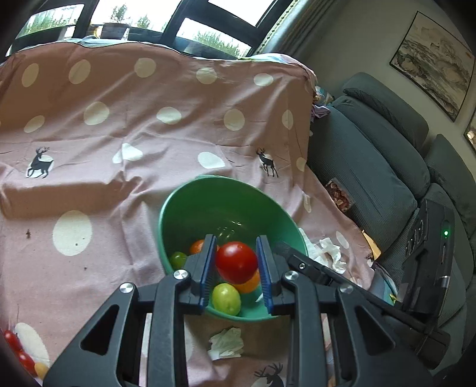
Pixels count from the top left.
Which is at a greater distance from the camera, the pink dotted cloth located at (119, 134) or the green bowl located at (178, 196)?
pink dotted cloth

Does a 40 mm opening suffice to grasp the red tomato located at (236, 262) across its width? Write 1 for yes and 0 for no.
1

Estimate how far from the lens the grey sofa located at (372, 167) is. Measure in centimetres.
59.5

